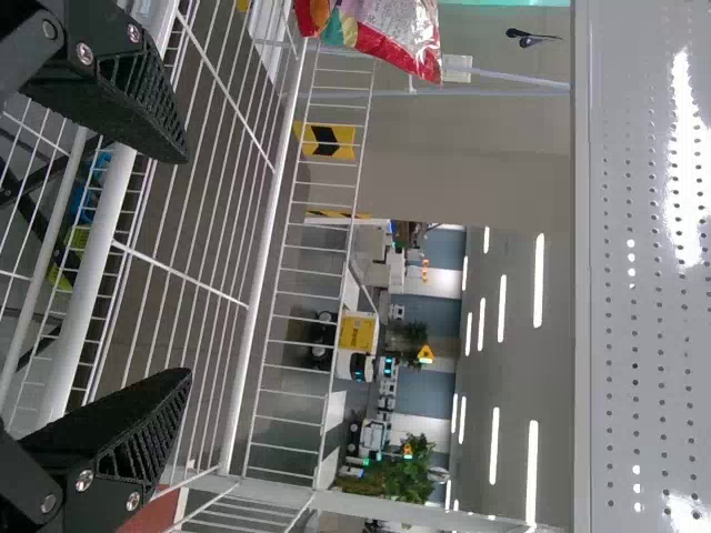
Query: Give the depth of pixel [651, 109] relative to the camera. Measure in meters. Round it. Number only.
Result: 0.5
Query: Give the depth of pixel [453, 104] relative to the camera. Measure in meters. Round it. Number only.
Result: 1.7
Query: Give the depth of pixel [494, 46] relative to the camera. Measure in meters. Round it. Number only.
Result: 1.7
